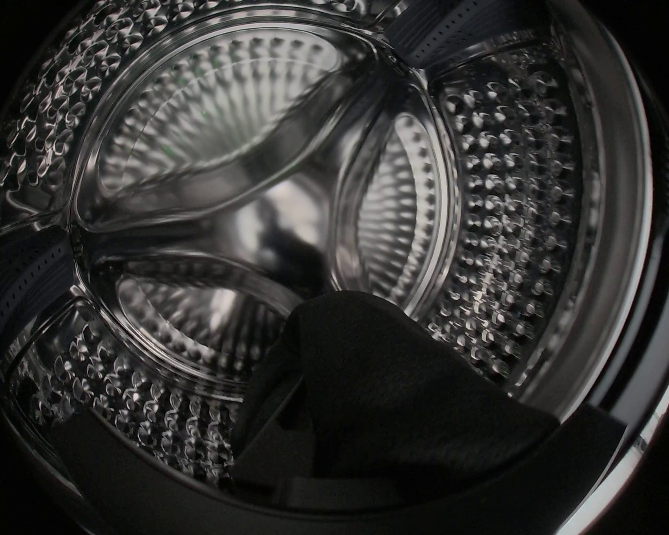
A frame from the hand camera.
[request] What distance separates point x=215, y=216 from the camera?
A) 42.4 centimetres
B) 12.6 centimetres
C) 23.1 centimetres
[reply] B) 12.6 centimetres
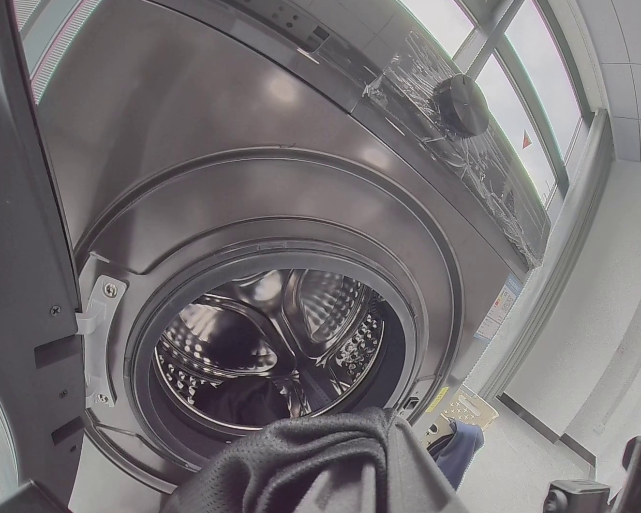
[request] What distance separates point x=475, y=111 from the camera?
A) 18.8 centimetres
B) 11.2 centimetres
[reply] A) 18.8 centimetres
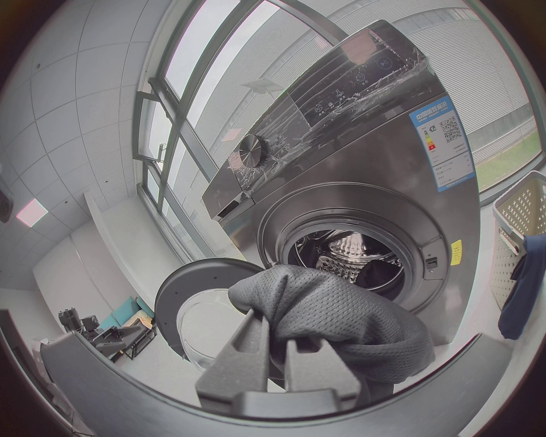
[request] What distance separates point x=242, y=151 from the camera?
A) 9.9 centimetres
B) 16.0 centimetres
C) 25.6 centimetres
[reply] C) 25.6 centimetres
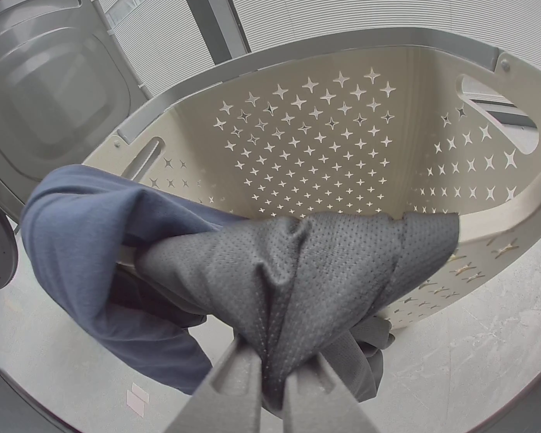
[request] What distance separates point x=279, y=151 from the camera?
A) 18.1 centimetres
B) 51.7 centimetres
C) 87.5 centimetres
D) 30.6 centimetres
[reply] D) 30.6 centimetres
